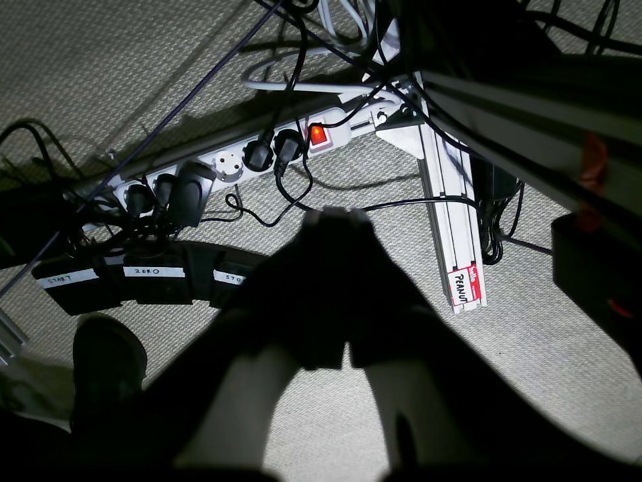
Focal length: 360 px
At what distance from the camera does the aluminium leg at (453, 221) appear? Don't guess: give none if it isn't shown.
roughly 20.6 inches
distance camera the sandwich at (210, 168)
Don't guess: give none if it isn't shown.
none
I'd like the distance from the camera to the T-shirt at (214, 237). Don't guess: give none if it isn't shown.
none
How far off is the white power strip at (237, 156) from whoever took this picture? Don't guess: give none if it isn't shown.
roughly 17.4 inches
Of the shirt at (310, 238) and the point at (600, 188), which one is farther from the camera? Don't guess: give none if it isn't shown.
none
